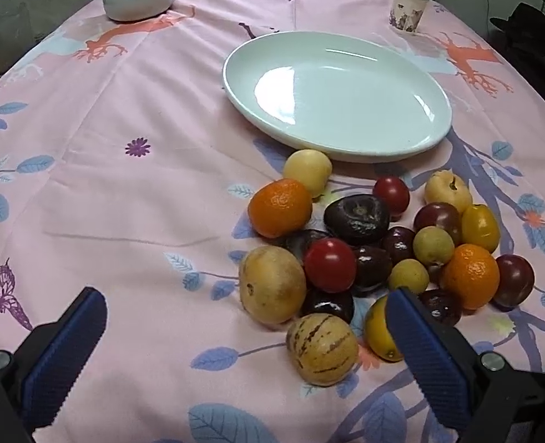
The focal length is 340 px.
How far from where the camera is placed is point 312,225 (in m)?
0.255

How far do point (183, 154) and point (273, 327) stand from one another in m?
0.175

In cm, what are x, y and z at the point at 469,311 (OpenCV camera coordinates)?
(14.6, 6.9, 21.7)

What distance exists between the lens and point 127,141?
0.306 metres

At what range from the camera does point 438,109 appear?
339 mm

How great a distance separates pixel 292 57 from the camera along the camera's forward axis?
0.404 metres

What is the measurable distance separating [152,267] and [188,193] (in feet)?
0.237

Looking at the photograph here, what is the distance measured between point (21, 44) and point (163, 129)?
40.09 inches

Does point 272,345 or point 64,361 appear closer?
point 64,361

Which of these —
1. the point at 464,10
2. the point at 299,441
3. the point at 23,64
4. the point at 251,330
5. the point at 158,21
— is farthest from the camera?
the point at 464,10

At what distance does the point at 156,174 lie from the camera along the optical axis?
281 mm

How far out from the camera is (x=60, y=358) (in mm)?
73

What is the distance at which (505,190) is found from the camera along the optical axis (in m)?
0.297

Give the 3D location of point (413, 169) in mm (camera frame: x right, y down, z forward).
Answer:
(135, -47, 304)

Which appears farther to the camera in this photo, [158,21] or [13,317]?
[158,21]

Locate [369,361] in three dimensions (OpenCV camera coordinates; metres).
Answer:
(0.059, 0.085, 0.189)

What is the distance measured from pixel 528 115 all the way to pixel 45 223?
0.612 m

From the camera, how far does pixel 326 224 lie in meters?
0.246

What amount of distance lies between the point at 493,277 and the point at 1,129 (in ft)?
1.650

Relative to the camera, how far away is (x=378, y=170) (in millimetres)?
300

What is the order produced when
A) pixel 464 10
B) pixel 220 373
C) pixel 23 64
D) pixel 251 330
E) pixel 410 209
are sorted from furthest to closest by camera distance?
pixel 464 10 → pixel 23 64 → pixel 410 209 → pixel 251 330 → pixel 220 373

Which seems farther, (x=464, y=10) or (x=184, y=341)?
(x=464, y=10)

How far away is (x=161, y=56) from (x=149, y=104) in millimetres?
126
